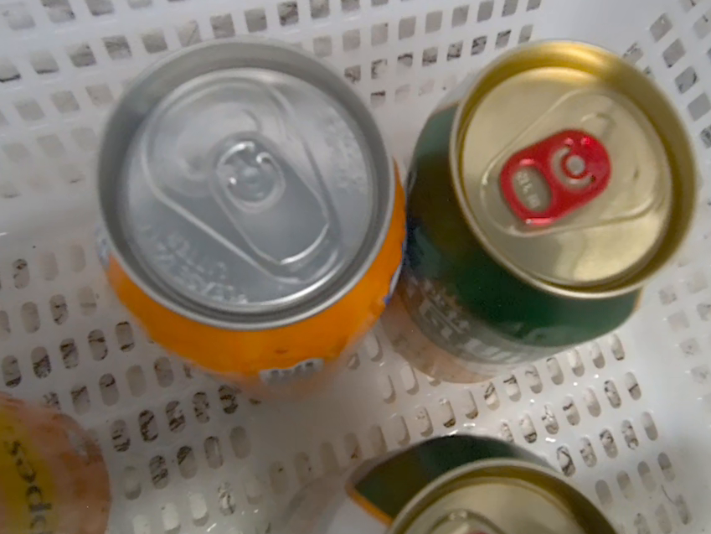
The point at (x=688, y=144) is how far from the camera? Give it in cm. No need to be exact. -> 11
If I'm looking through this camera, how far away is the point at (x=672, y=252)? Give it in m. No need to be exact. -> 0.11
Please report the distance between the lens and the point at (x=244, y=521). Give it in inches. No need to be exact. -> 8
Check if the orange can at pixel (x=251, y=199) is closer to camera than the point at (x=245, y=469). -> Yes.
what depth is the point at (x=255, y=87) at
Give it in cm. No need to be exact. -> 11
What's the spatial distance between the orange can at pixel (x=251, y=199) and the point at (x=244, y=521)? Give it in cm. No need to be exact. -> 13
